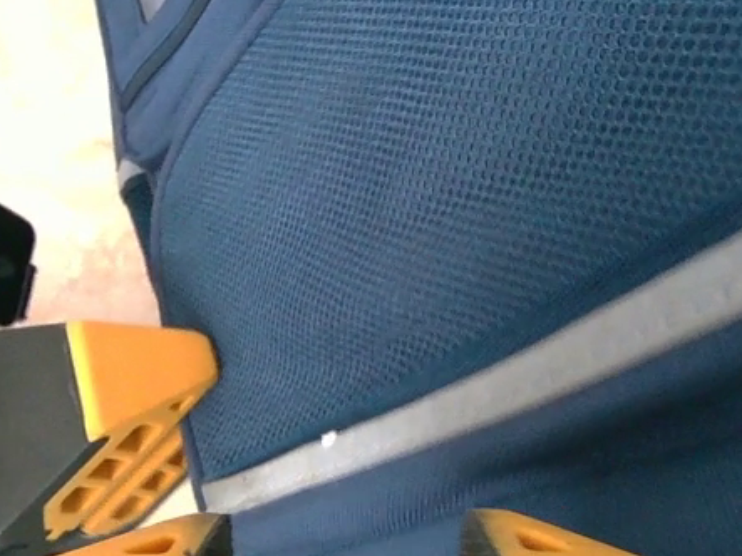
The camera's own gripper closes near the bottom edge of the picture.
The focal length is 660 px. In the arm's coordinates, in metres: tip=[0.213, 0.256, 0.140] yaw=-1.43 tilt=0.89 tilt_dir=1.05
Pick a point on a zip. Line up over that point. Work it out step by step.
Zip: at (188, 22)
Going straight down, the gripper lands at: (494, 492)
Error right in the picture: about -0.120 m
Error up in the picture: about 0.130 m
Picture right, in the arm's axes = (cos(yaw), sin(yaw)) = (cos(-1.43), sin(-1.43)) = (0.140, -0.990)
Picture up, in the arm's axes = (-sin(yaw), cos(yaw)) = (0.990, 0.140)
Move = error right * picture right + error up * picture up = -0.120 * (0.140, -0.990) + 0.130 * (0.990, 0.140) = (0.112, 0.137) m
Target = tip + move = (0.213, 0.256) + (0.112, 0.137) = (0.325, 0.393) m
Distance to move = sqrt(0.112^2 + 0.137^2) = 0.177 m
Lined up already (within 0.02 m)? 0.177 >= 0.02, so no
